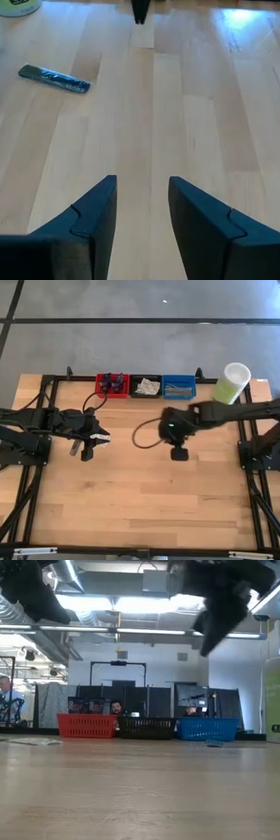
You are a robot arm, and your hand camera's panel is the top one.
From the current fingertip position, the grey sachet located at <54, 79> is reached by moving 0.117 m to the left, 0.011 m up and 0.327 m forward.
